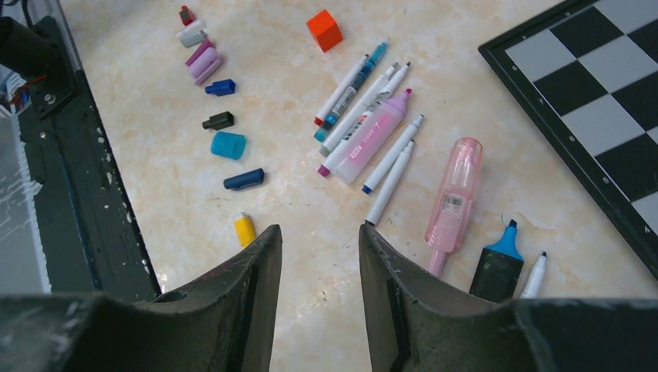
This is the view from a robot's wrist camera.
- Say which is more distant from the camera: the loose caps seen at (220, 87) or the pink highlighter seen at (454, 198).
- The loose caps.
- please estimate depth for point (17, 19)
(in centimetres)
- About 56.3 centimeters.
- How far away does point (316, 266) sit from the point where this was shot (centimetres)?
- About 28.7 centimeters.
